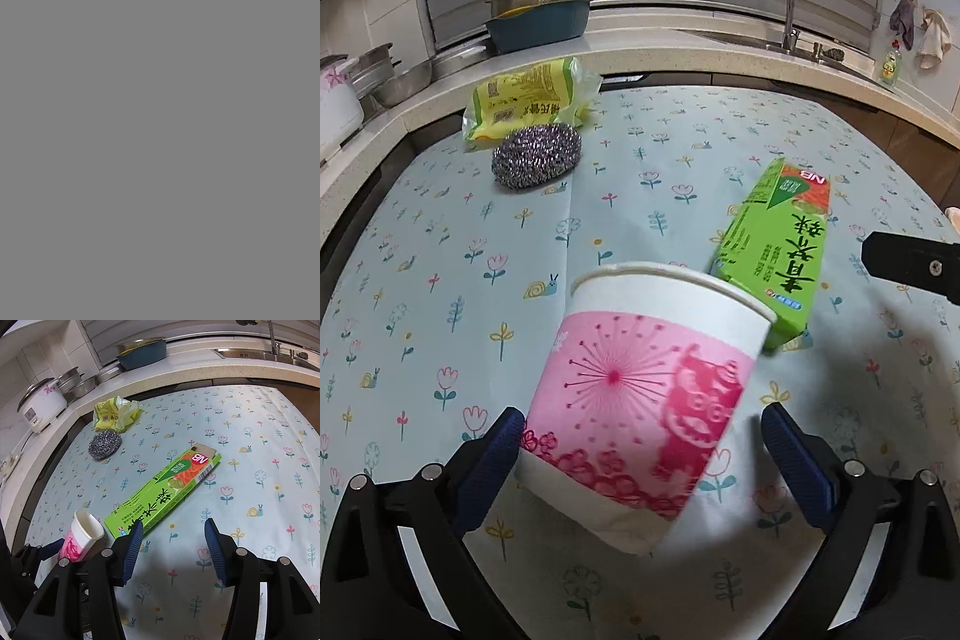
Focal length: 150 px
### Measured from the camera, is the steel scrubber at (104, 444) farther than the long green box at (163, 492)? Reply YES or NO.
YES

### How much distance separates the camera from the surface at (200, 606)? In centimetres, please. Tell me briefly.
10.5 centimetres.

### What's the straight distance from the long green box at (163, 492) over to the steel scrubber at (104, 444)? In centimetres, please. Tell me briefly.
Close to 18.0 centimetres.

### Tell me how far into the scene the surface at (292, 485) sits, measured from the camera. In centimetres, please. Answer in a sentence.
It's roughly 13.7 centimetres from the lens.

### Tell me the distance from the viewpoint to the yellow wrapper at (114, 415). In centimetres, please. Answer in a sentence.
That's 34.4 centimetres.

### How do the surface at (221, 466) and the surface at (73, 407) compare, which is closer to the camera? Answer in a sentence.
The closer one is the surface at (221, 466).

### If I'm looking through this camera, how far away is the surface at (197, 477)? In centimetres, please. Tell me briefly.
17.4 centimetres from the camera.

